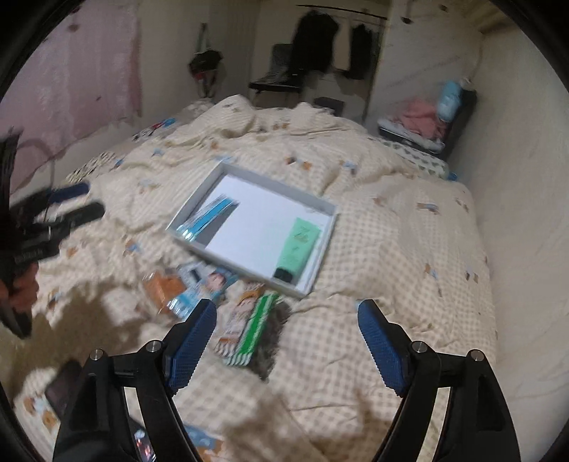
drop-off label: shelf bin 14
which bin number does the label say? bin 14
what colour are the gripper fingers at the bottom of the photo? black
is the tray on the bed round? no, it's rectangular
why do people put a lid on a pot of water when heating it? the lid traps heat so the water boils faster.
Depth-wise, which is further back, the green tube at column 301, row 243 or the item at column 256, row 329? The green tube, I'd say.
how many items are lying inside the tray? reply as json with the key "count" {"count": 2}
